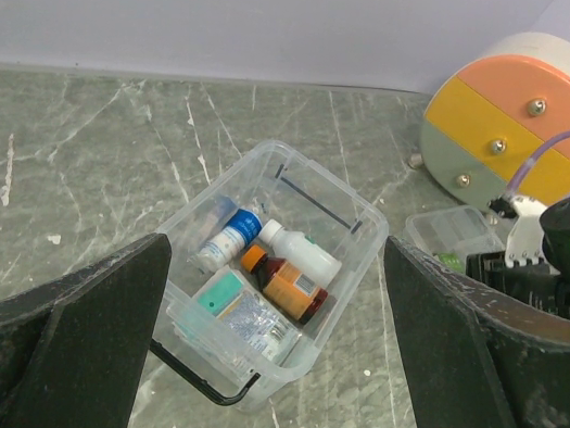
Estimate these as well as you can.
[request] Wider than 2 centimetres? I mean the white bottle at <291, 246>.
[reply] Yes
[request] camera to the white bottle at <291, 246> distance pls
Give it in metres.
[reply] 0.487
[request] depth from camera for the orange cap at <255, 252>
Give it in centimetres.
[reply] 47.0
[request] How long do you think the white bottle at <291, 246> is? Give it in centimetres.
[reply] 9.8
